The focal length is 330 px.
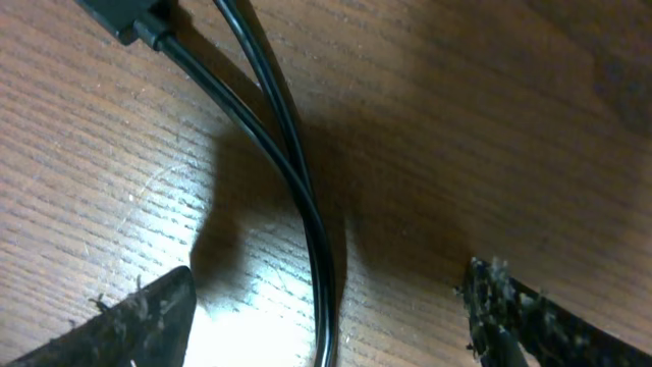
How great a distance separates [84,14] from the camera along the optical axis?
0.269ft

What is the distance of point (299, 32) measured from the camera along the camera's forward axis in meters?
0.081

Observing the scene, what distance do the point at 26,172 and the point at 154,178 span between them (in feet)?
0.121

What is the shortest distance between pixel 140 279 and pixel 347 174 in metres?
0.071

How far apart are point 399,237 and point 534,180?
0.039 metres

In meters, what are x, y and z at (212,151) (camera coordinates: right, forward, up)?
(-0.030, 0.089, 0.008)

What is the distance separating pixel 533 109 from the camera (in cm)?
8.4

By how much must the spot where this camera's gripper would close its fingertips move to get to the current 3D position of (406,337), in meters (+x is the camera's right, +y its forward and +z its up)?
(0.026, 0.007, -0.013)

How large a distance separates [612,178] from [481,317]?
0.053 meters

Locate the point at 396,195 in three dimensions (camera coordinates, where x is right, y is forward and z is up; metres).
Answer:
(0.020, 0.091, -0.004)

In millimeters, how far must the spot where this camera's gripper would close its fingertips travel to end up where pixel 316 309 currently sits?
5

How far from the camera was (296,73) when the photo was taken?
0.275 ft

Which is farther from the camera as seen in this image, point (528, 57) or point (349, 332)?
point (349, 332)

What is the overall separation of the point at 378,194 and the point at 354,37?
1.61 inches

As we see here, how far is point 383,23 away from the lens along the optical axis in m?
0.080

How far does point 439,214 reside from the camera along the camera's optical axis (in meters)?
0.092

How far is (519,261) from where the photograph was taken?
9.4 centimetres

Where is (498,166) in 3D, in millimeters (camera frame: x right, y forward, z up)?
(47, 88, 4)

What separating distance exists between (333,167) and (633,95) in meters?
0.078

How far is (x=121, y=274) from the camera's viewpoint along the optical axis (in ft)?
0.326

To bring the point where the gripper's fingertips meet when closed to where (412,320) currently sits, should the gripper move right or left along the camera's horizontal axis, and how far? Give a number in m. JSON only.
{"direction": "right", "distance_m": 0.027}

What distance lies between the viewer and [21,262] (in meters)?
0.100
